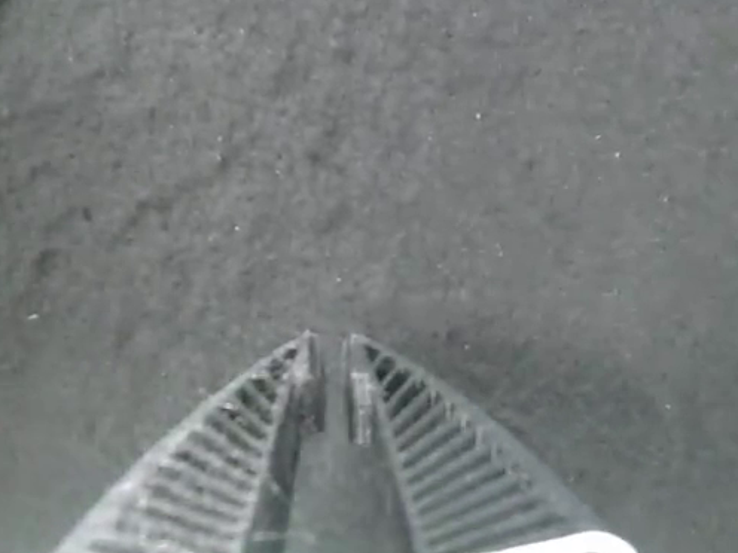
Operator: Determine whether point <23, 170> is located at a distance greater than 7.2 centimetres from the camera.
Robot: yes
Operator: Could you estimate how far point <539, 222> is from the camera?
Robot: 14.3 centimetres
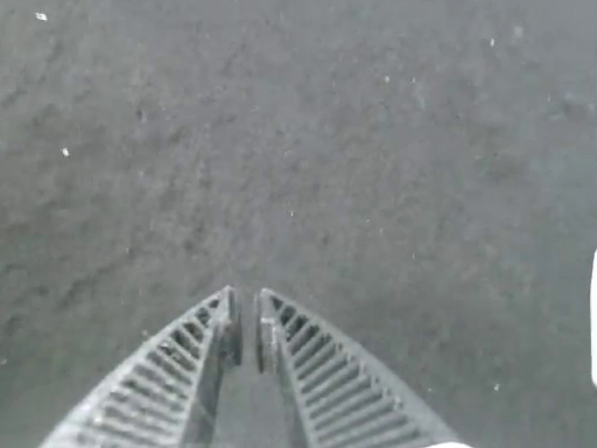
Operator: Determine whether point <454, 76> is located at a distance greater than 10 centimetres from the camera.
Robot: yes
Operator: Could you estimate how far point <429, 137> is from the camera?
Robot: 19.6 centimetres
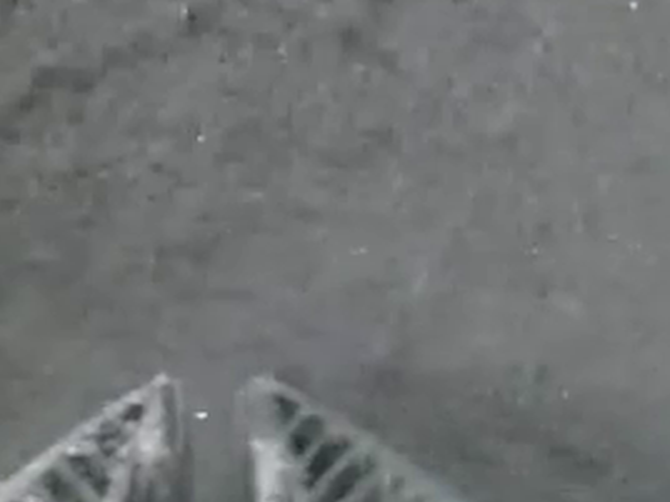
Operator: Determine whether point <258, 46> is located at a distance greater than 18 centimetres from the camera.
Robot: no
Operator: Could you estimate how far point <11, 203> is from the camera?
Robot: 13.8 centimetres
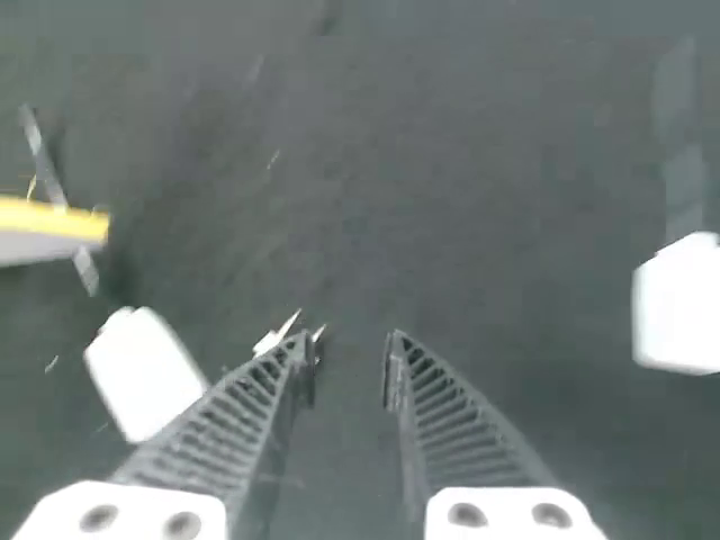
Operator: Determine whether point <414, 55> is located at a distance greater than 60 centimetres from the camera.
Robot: no
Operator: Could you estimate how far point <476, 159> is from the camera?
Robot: 24.0 centimetres
